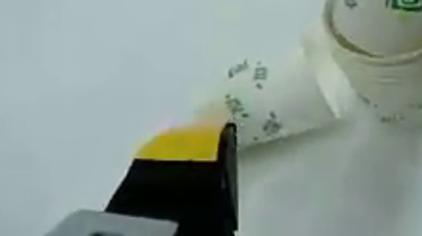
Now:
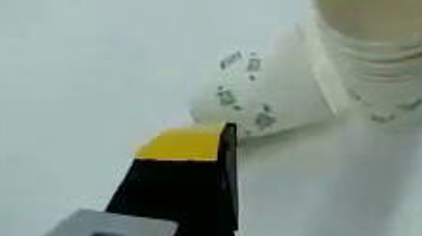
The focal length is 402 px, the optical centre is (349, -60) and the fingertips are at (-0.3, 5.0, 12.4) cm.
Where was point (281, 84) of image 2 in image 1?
[287, 91]
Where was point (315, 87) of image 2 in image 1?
[318, 93]
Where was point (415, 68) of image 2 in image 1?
[420, 69]
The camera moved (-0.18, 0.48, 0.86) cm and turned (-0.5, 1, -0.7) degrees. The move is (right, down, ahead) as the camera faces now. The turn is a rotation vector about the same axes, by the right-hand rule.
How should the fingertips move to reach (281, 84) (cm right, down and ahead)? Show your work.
Match in image 1: (287, 91)
Lens distortion: too large to triangulate
Depth by eye ~ 22.5 cm
Right of the camera ~ -4.0 cm
Down from the camera ~ 8.5 cm
Offset = (right, down, depth) - fingertips = (-4.0, 8.5, 22.5) - (-0.3, 5.0, 12.4) = (-3.7, 3.5, 10.1) cm
If I closed now, would that point be between the fingertips? no
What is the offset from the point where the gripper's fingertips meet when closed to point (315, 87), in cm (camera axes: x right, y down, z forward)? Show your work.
Match in image 1: (318, 93)
Lens distortion: small
Corrected for the turn = (318, 93) rotated by (0.5, -1, 0.7) degrees = (309, 89)
Disparity in x = 309 - 315 = -6 px, too small to triangulate
Depth by eye ~ 22.7 cm
Right of the camera ~ -2.0 cm
Down from the camera ~ 8.8 cm
Offset = (right, down, depth) - fingertips = (-2.0, 8.8, 22.7) - (-0.3, 5.0, 12.4) = (-1.7, 3.8, 10.3) cm
If I closed now, would that point be between the fingertips? no
